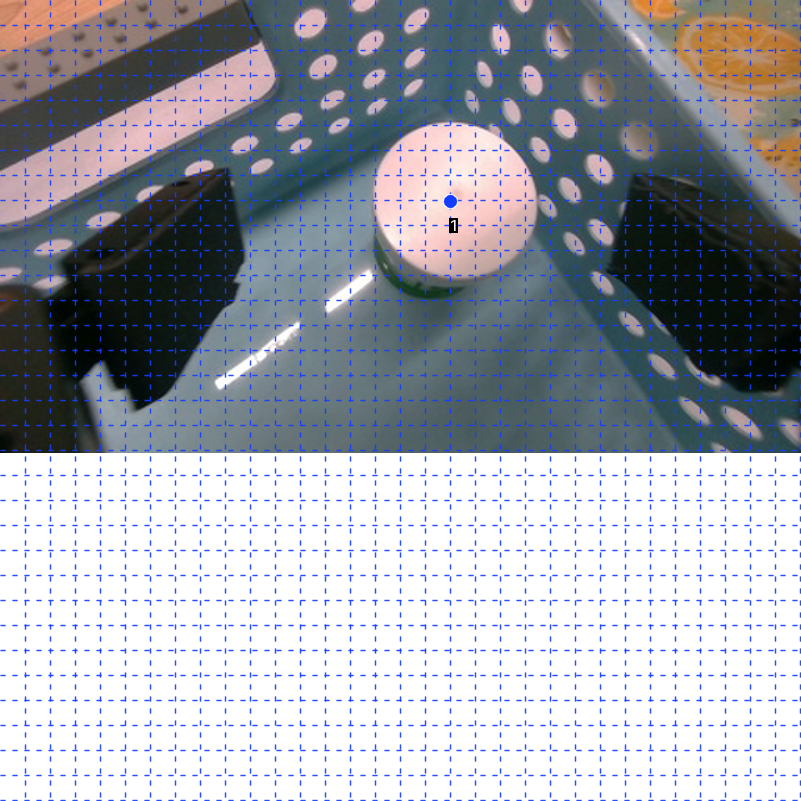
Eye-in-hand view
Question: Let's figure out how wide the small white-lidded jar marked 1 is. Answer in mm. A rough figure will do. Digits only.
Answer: 40

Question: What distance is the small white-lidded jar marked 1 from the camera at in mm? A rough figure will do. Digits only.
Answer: 100

